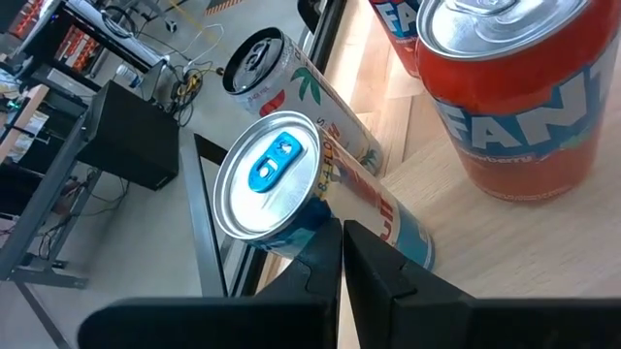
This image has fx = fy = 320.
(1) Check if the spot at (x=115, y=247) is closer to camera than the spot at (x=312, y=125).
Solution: No.
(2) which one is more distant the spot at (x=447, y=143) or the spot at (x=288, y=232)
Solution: The spot at (x=447, y=143).
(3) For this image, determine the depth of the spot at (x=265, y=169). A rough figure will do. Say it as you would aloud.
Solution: Twelve centimetres.
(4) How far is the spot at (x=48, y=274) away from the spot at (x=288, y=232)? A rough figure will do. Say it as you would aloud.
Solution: Two hundred eighty-six centimetres.
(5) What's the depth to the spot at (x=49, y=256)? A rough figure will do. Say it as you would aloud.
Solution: Two hundred twenty-seven centimetres.
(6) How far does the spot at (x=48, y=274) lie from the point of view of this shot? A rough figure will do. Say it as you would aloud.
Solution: Two hundred eighteen centimetres.
